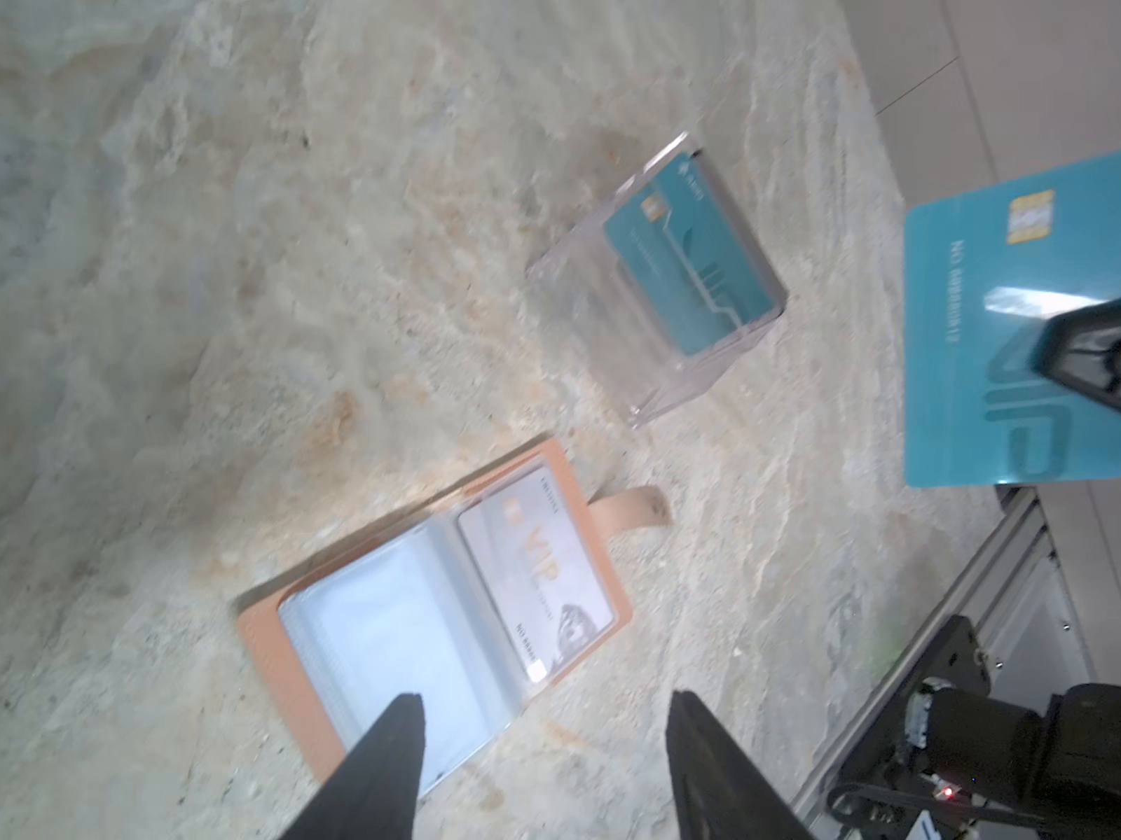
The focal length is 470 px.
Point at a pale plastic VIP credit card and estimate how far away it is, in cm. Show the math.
Position in the image: (520, 532)
Edge pixels: (500, 489), (577, 655)
Apparent span = √((577 - 500)² + (655 - 489)²) = 183 px
Real span ≈ 8.7 cm
Depth = focal length × real span / apparent span = 470 × 8.7 / 183 = 22.3 cm
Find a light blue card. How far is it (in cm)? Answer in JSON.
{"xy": [1039, 246], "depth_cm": 14.5}
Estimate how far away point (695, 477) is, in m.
0.294
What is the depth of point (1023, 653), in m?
0.461
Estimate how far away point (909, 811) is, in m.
0.340
